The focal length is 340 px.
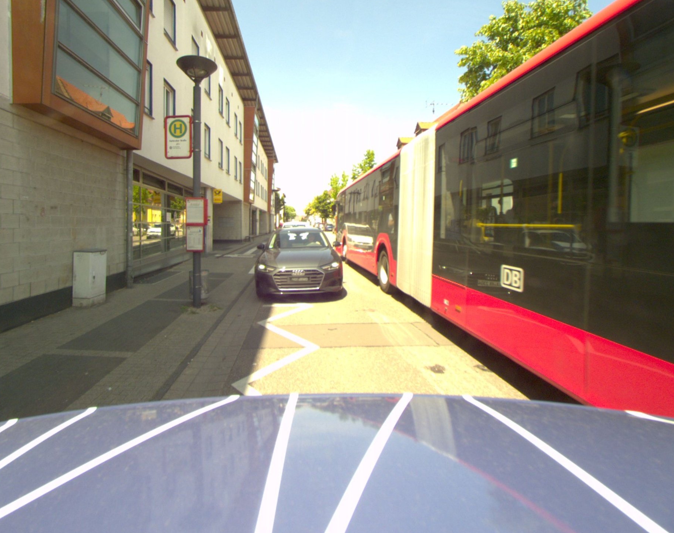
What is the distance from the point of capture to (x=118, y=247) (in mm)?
6897

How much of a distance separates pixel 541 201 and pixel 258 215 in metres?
31.0

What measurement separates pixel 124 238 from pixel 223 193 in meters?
10.4

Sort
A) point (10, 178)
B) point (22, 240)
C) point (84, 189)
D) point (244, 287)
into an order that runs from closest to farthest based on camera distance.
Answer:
point (10, 178) < point (22, 240) < point (84, 189) < point (244, 287)

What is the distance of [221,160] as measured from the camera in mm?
16439

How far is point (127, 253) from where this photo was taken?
696 cm

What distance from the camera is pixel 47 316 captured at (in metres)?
4.90

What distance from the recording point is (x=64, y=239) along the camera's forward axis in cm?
513

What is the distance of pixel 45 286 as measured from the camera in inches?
190

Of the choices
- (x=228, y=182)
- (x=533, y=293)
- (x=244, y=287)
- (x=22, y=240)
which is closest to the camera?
(x=533, y=293)

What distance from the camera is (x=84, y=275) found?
5.35 m

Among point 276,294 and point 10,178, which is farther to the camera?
point 276,294

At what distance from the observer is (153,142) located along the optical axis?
27.2 ft

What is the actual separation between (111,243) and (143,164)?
2604 millimetres

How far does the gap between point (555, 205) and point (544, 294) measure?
3.13 meters

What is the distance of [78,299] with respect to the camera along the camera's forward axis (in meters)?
5.39

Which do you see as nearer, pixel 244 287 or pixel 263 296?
pixel 263 296

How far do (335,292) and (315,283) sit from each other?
61 centimetres

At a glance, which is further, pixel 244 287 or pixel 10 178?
pixel 244 287

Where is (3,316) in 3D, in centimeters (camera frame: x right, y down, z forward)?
(-451, 69, 410)

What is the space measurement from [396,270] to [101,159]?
620 centimetres

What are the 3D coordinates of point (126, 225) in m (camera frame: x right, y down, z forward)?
(-4.70, -0.87, 6.86)

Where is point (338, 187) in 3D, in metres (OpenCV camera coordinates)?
(-0.06, -10.50, 44.33)
